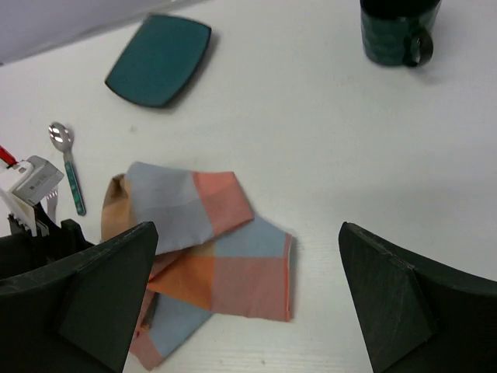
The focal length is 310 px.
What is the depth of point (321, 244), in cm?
36.9
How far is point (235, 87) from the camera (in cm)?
49.2
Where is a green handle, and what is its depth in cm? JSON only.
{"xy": [70, 169], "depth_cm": 55.2}
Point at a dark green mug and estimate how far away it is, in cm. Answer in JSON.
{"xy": [396, 26], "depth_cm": 34.6}
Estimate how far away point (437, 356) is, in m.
0.071
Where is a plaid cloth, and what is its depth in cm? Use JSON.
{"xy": [221, 262], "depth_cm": 40.0}
